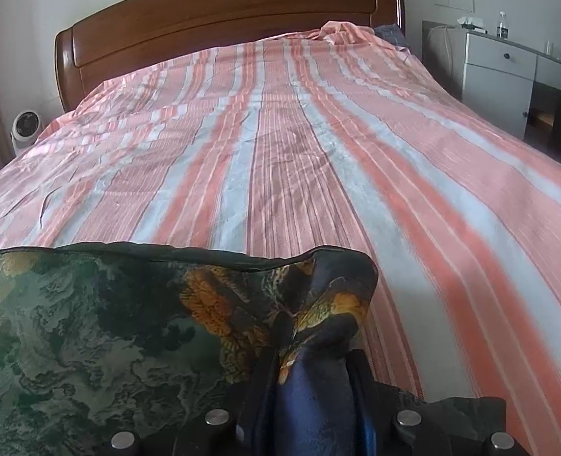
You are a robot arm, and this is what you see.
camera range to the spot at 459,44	41 in
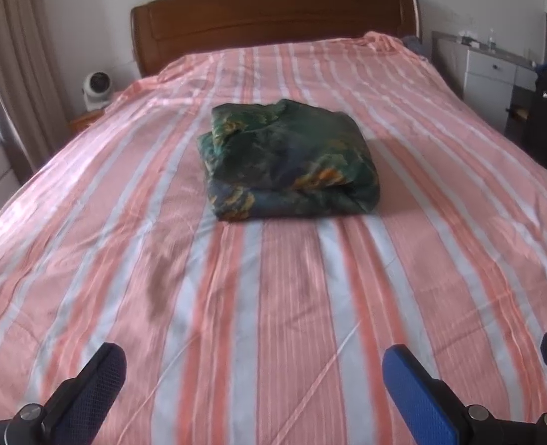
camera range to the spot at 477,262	14 in
